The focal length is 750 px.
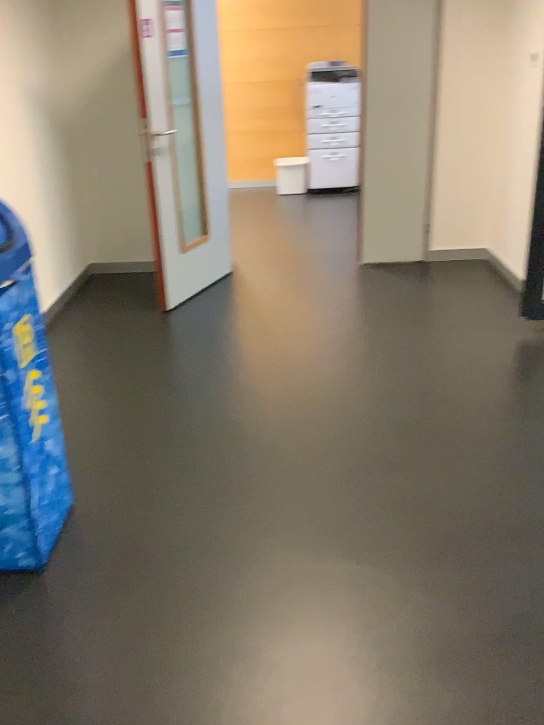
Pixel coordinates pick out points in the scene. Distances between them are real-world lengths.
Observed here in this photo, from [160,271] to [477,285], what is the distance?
1924 millimetres

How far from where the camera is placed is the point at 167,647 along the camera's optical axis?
1932mm

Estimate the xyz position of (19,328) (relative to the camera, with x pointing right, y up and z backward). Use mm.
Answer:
(-742, 101, -2177)

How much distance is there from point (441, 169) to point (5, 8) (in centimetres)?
280

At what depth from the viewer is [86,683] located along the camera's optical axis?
183cm

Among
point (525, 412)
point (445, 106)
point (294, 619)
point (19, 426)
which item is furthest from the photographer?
point (445, 106)

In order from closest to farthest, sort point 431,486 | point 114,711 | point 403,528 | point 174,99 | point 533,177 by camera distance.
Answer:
point 114,711, point 403,528, point 431,486, point 533,177, point 174,99

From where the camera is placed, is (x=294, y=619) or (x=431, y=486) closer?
(x=294, y=619)

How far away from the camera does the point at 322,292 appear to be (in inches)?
185

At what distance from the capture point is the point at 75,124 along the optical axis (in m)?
4.85

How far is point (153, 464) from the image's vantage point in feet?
9.24

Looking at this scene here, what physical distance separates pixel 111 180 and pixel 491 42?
8.14ft

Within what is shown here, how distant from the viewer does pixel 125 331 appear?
4165mm

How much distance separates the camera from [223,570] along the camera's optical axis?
2.22 meters

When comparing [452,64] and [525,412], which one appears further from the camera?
[452,64]

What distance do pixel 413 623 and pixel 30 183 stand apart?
11.2 feet

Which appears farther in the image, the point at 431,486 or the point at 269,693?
the point at 431,486

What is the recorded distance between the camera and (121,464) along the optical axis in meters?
2.82

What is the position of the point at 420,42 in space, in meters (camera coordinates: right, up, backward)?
(0.93, 2.00, -4.72)

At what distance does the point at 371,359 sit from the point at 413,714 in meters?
2.10

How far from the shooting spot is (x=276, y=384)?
343cm

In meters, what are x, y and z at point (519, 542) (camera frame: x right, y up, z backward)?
(0.74, -0.54, -2.28)

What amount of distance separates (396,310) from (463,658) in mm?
2653
